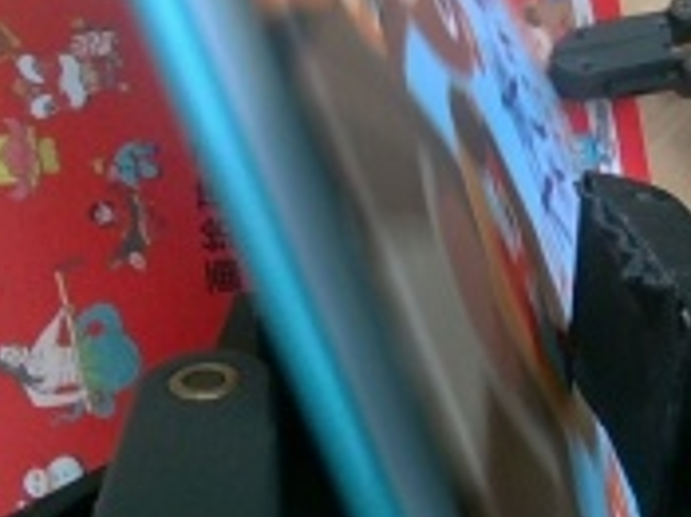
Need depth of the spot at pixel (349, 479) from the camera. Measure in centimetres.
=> That's 6.7 cm.
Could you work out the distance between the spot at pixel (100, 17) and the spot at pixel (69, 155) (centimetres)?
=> Best guess: 3.9 cm.
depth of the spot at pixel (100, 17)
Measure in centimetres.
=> Close to 22.9 cm.
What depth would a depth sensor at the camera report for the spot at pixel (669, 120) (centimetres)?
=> The spot at pixel (669, 120) sits about 34.3 cm away.
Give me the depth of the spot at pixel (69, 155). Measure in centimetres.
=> About 22.0 cm.
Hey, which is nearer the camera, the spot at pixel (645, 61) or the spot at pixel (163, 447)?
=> I'd say the spot at pixel (163, 447).
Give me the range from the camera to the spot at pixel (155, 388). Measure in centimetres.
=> Estimated at 7.6 cm.
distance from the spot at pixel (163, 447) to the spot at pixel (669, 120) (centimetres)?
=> 31.9 cm or so.
